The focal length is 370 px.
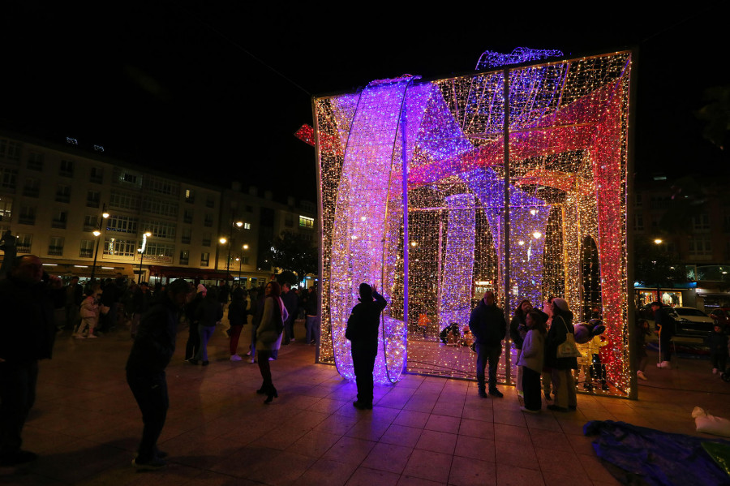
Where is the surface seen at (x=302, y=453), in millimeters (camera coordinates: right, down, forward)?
(-607, 2063, 3600)

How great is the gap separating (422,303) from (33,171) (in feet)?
110

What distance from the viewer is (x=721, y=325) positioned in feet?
26.6

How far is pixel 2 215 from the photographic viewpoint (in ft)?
89.4

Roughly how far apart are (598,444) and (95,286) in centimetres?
1263

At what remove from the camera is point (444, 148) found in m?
8.88

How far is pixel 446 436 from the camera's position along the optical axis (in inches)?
164

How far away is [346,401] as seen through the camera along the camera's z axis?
17.5ft

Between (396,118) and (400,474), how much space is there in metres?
5.31

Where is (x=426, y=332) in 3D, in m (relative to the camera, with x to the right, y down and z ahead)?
(2.08, 3.04, 12.52)

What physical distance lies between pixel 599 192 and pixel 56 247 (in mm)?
37614

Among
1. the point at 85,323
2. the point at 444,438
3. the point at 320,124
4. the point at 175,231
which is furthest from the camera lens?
the point at 175,231

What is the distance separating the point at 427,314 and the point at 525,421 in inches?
279

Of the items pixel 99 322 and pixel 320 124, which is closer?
pixel 320 124

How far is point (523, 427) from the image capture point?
180 inches

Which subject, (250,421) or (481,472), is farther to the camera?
(250,421)

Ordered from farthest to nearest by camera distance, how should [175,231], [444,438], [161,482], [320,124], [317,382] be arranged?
1. [175,231]
2. [320,124]
3. [317,382]
4. [444,438]
5. [161,482]

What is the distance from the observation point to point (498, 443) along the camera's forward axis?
402cm

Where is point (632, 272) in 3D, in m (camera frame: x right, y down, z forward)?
(4.25, 0.46, 5.86)

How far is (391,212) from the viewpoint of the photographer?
23.4 feet

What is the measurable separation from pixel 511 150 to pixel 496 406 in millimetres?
5815

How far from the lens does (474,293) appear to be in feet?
43.3

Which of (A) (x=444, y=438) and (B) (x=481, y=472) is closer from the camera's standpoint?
(B) (x=481, y=472)
